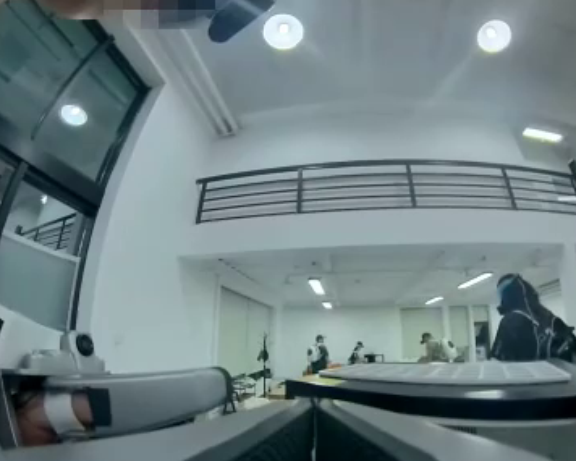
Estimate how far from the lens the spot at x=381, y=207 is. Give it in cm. 312.0 centimetres
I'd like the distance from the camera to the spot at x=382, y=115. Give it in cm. 399.8 centimetres
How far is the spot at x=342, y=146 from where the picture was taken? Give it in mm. 3805 millimetres
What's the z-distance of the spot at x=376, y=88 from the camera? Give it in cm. 374.1 centimetres
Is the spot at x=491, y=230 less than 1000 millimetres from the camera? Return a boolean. false
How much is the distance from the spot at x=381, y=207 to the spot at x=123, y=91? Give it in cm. 381.2 centimetres
